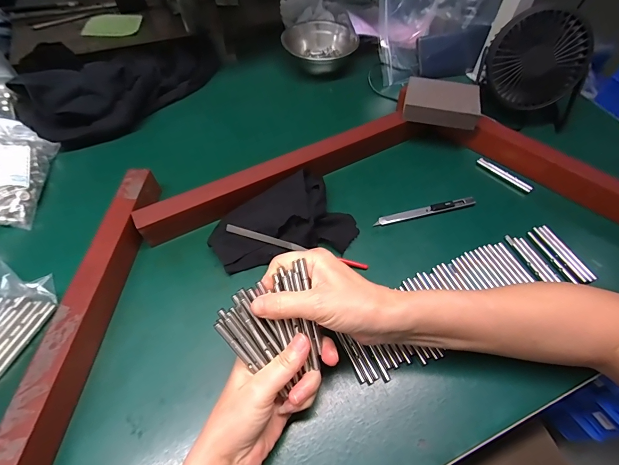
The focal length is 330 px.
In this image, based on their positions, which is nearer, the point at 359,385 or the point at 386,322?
the point at 386,322

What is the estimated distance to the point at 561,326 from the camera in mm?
242

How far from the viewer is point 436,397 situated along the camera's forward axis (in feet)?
0.934

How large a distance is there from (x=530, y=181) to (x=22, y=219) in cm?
62.6

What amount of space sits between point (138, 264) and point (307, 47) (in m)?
0.459

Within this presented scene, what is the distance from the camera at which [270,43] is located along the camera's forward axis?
62.6 cm

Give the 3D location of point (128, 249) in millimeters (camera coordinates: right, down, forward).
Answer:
(-193, 19, 366)

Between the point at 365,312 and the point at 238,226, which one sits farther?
the point at 238,226

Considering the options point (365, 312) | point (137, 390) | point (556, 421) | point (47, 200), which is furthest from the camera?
point (556, 421)

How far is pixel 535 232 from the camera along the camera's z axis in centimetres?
37.7

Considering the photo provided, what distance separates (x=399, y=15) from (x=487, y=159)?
376mm

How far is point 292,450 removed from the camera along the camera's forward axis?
266mm

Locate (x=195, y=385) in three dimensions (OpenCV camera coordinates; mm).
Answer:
(-101, 138, 298)

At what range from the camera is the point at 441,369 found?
29.7 centimetres

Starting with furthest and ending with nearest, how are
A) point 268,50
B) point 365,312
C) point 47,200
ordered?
1. point 268,50
2. point 47,200
3. point 365,312

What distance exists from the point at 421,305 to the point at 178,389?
22.5 centimetres

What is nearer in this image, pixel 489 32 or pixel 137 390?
pixel 137 390

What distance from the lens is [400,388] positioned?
0.947ft

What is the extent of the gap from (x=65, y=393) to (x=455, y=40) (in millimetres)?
732

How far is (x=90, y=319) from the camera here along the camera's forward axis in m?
0.314

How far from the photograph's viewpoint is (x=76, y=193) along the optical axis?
1.548 ft

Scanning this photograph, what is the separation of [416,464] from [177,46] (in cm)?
65.2

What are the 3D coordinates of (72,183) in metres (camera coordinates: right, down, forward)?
(-0.322, -0.066, 0.475)
